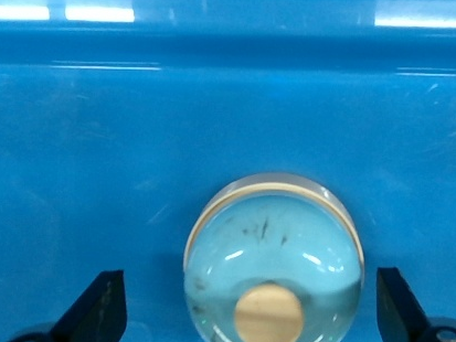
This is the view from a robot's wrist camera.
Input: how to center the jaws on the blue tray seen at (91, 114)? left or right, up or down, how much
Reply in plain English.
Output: Needs 5.9 cm to the left and 6.2 cm up to point at the blue tray.
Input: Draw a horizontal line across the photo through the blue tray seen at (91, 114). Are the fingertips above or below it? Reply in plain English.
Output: The fingertips appear below the blue tray seen at (91, 114) in the photo.
